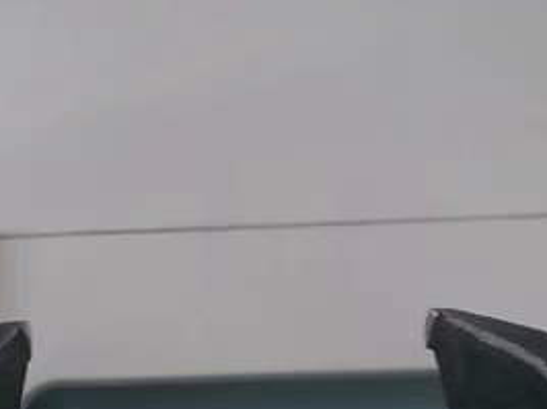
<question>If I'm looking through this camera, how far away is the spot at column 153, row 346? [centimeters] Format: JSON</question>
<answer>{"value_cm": 16.6}</answer>
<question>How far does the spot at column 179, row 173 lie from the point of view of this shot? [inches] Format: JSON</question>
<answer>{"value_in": 8.4}</answer>
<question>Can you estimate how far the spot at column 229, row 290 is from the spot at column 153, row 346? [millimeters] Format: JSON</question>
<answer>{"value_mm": 23}</answer>
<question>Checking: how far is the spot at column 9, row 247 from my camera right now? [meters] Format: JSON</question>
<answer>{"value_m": 0.186}</answer>
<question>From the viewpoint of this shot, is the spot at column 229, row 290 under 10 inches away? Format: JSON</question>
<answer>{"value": true}</answer>
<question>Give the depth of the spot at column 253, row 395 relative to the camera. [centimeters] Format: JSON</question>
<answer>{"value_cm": 15.0}</answer>
